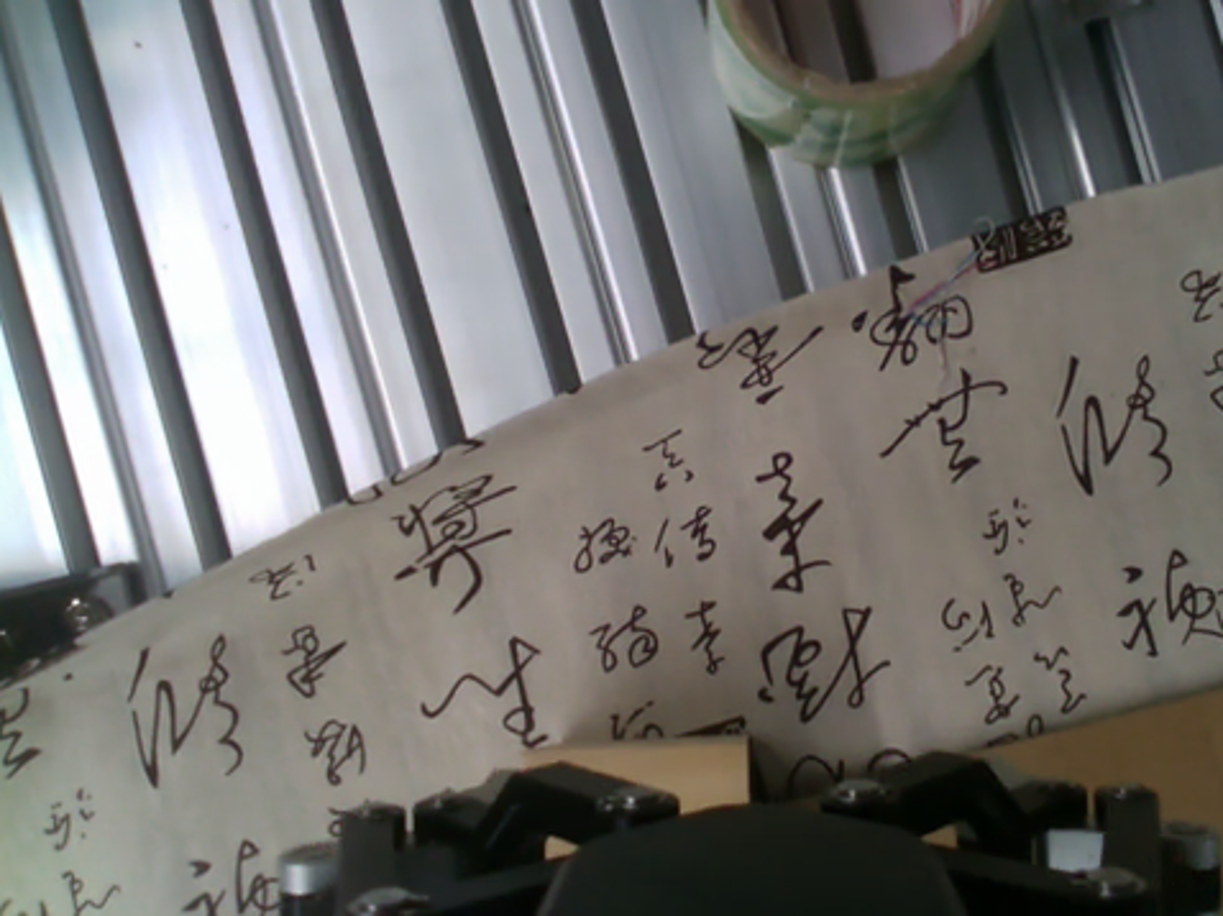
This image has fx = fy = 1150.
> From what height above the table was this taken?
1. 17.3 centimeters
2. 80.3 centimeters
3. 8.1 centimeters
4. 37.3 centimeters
4
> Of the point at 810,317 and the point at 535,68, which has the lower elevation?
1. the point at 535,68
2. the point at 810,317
1
